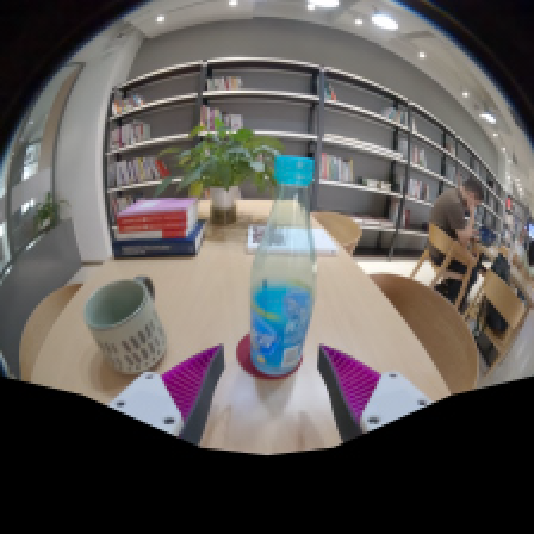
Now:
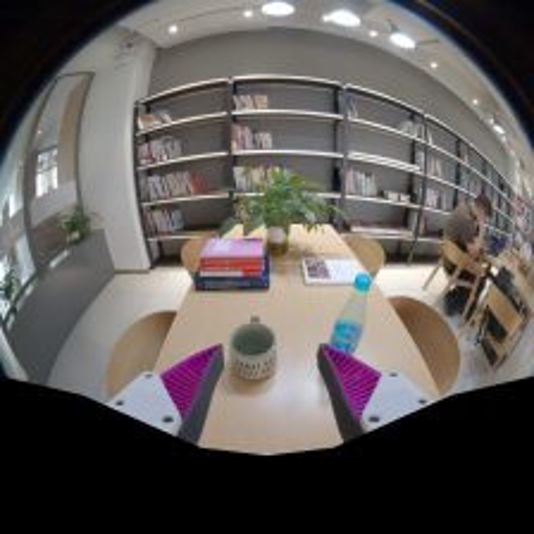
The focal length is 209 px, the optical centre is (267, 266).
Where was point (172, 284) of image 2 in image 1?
hidden
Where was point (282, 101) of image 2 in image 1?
[256, 83]
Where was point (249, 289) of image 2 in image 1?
[171, 255]
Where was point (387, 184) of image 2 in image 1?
[366, 172]
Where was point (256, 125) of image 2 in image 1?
[227, 107]
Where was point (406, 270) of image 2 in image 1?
[387, 263]
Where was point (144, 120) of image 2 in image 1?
[118, 105]
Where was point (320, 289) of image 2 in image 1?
[267, 258]
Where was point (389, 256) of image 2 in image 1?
[368, 248]
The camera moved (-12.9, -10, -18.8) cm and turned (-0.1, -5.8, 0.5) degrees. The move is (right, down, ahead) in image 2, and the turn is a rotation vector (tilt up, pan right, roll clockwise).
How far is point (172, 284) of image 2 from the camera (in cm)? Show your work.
Same point in image 1: hidden, so can't triangulate
Estimated depth ~ 204.0 cm
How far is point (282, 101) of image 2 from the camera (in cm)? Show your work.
Same point in image 1: (256, 83)
Lens distortion: too large to triangulate
Estimated depth ~ 167.3 cm
